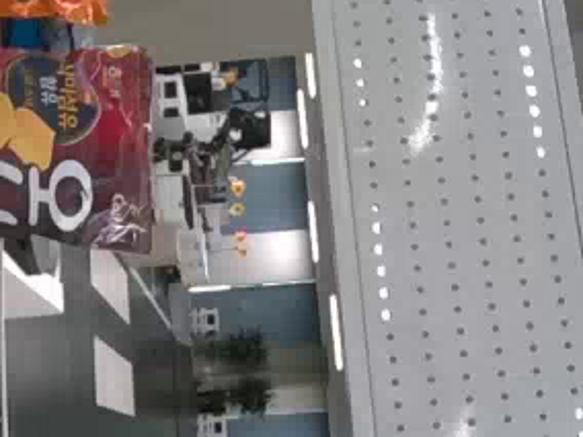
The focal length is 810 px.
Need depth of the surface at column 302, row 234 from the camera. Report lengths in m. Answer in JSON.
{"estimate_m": 7.964}
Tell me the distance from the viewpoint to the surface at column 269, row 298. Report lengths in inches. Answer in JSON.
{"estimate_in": 312.2}
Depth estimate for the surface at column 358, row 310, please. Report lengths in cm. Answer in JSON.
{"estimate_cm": 58.0}
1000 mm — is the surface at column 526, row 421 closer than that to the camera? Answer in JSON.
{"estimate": true}
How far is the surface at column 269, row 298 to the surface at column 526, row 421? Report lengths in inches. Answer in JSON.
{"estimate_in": 291.2}
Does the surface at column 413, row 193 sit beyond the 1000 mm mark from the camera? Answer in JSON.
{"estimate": false}
